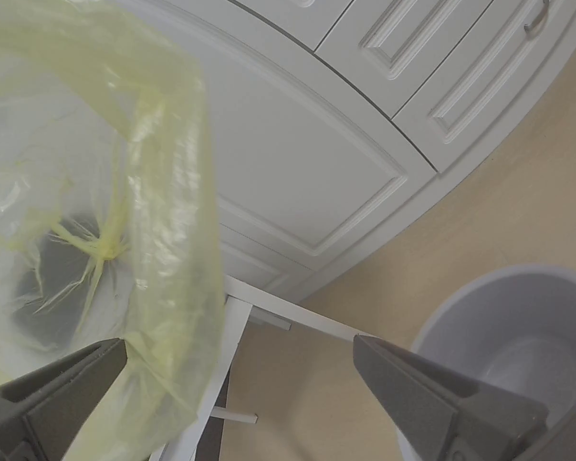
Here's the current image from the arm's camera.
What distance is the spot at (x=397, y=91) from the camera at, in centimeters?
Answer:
39.0 cm
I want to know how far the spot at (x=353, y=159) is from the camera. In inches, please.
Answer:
18.9 in
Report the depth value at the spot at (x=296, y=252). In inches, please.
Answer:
25.9 in
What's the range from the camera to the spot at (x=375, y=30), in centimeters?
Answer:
31.9 cm
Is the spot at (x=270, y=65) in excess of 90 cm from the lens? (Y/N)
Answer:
N
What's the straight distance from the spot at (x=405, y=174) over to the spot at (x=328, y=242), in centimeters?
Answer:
24.7 cm
